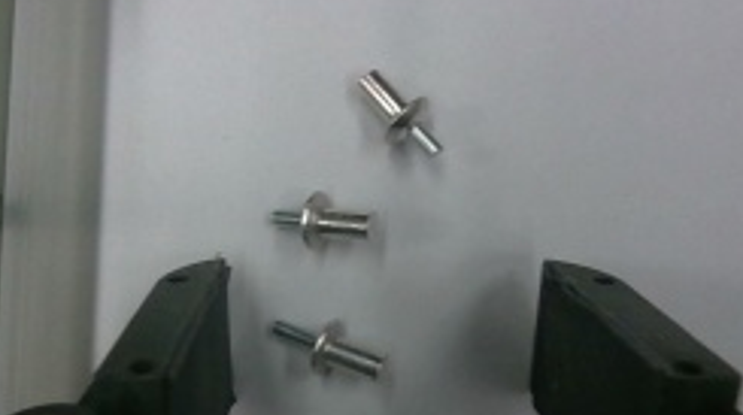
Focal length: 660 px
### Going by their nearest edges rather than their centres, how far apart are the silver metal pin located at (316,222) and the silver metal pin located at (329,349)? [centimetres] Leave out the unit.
1.3

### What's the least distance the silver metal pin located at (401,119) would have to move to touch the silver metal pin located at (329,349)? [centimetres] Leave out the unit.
3.0

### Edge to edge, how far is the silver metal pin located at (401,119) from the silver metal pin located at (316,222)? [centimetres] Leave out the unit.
1.3

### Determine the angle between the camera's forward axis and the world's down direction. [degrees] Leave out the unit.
7

